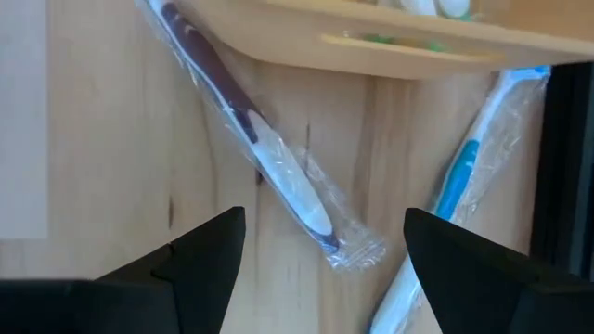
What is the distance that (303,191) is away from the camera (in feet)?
0.423

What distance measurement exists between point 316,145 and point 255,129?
0.091 ft

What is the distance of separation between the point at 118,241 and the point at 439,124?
150 mm

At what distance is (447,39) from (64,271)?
0.148 m

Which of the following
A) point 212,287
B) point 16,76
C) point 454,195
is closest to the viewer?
point 212,287

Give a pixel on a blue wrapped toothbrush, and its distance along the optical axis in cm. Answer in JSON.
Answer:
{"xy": [456, 194], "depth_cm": 13.9}

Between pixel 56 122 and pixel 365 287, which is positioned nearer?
pixel 56 122

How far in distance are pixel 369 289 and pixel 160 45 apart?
13.9cm

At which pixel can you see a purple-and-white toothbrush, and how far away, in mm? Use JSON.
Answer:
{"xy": [251, 130], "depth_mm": 121}

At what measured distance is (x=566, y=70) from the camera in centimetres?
14.9

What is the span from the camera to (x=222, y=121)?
12.3 centimetres

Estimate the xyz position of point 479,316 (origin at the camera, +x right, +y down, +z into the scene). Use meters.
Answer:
(0.042, 0.034, 0.069)

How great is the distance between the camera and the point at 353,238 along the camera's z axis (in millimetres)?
138

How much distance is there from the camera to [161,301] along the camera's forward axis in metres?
0.054

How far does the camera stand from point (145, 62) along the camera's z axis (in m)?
0.116

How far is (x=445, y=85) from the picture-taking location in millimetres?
142

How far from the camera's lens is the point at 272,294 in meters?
0.132

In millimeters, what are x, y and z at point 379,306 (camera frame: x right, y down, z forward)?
(40, 66, 143)
